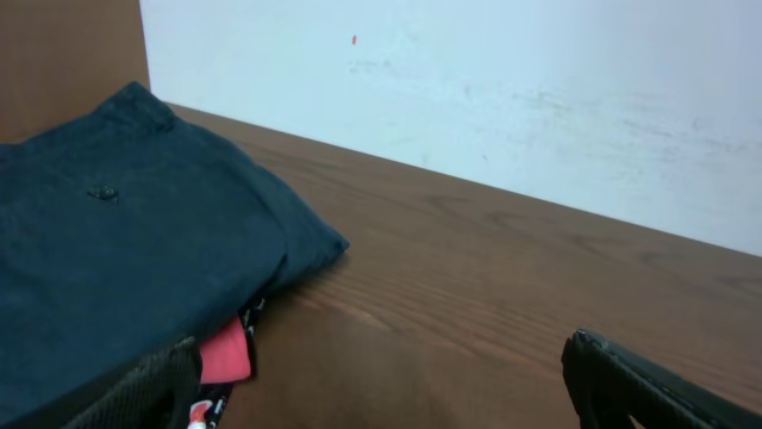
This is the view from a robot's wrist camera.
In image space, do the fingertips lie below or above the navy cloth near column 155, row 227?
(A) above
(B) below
B

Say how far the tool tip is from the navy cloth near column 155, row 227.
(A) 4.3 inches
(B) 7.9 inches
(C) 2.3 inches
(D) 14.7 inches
B

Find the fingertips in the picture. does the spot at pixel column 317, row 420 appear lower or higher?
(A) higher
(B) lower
B

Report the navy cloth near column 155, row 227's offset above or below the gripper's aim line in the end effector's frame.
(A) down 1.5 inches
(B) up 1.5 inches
A

